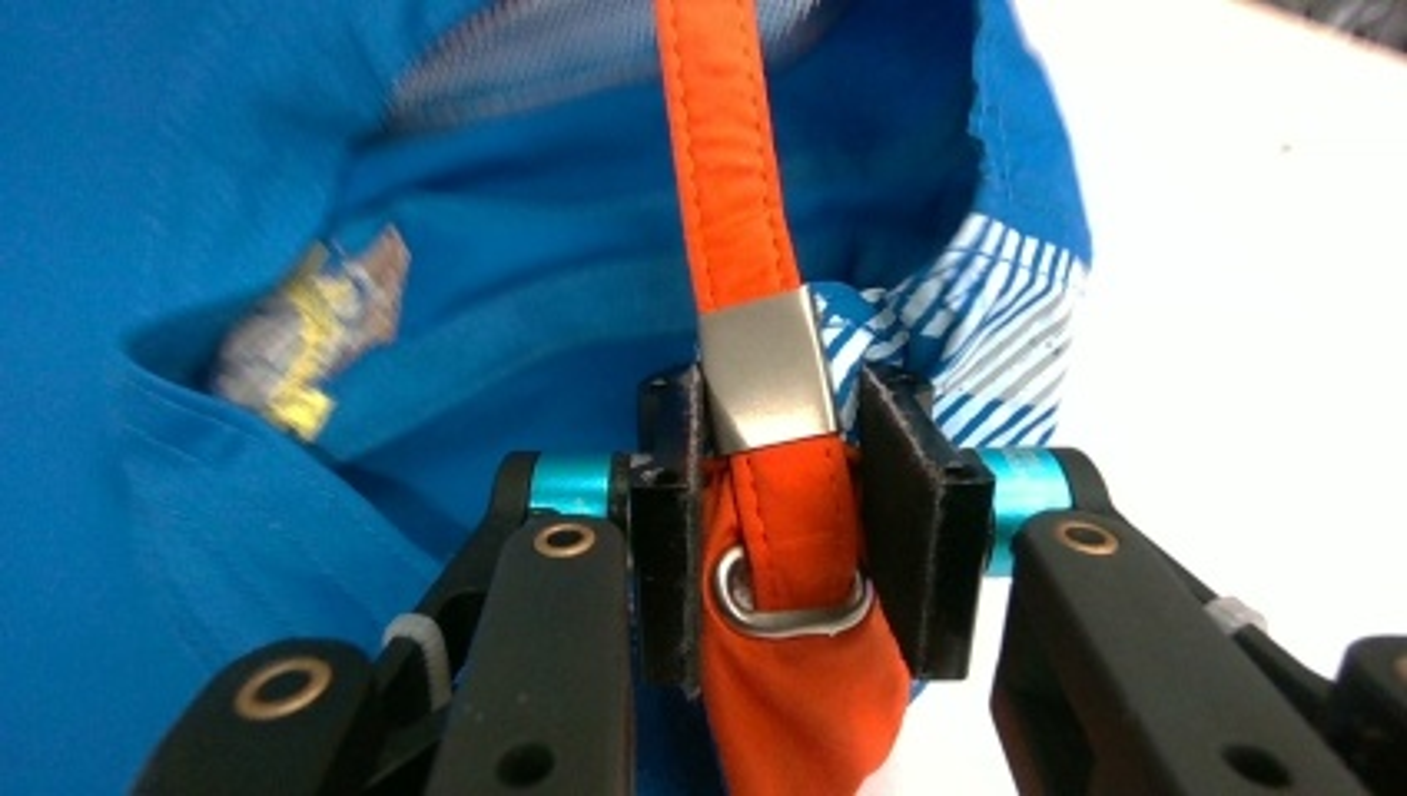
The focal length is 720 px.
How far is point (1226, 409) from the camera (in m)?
0.142
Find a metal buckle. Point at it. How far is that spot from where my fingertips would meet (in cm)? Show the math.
Where the fingertips would meet: at (760, 439), depth: about 11.2 cm
Metal buckle: at (764, 373), depth: about 9.4 cm
Forward = object depth - fingertip depth = 9.4 - 11.2 = -1.8 cm
Right of the fingertips: about -0.1 cm
Down from the fingertips: about -1.0 cm
Straight-line distance = sqrt(forward^2 + right^2 + down^2) = sqrt((-1.8)^2 + (-0.1)^2 + (-1.0)^2) = 2.1 cm
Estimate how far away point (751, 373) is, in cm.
9.4
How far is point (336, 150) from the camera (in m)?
0.142
